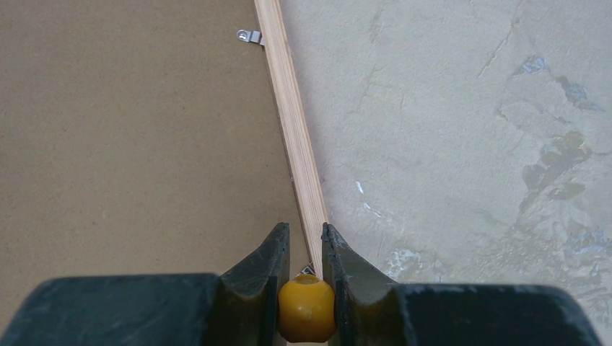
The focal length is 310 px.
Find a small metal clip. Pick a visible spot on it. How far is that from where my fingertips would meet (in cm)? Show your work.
Where the fingertips would meet: at (307, 232), depth ≈ 14.8 cm
Small metal clip: at (249, 36), depth ≈ 20.8 cm
Ahead = object depth - fingertip depth = 20.8 - 14.8 = 6.0 cm
Right of the fingertips ≈ -4.0 cm
Down from the fingertips ≈ -12.0 cm
Total distance = √(ahead² + right² + down²) = √(6.0² + (-4.0)² + (-12.0)²) = 14.0 cm
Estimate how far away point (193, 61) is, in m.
0.206
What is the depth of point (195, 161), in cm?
20.2
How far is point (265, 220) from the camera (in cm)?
20.3
